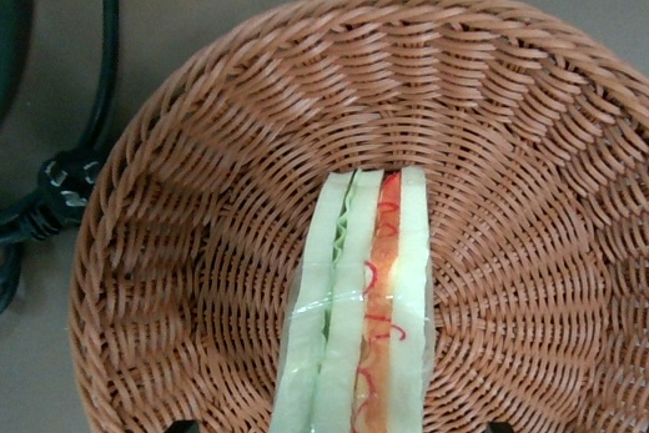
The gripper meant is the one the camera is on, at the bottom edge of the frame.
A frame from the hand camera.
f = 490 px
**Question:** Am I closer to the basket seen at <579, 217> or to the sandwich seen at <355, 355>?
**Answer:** sandwich

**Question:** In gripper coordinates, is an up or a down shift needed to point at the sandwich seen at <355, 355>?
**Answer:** up

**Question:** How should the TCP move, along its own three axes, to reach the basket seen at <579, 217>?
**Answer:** 11.3 cm right, 6.6 cm up, 9.5 cm forward

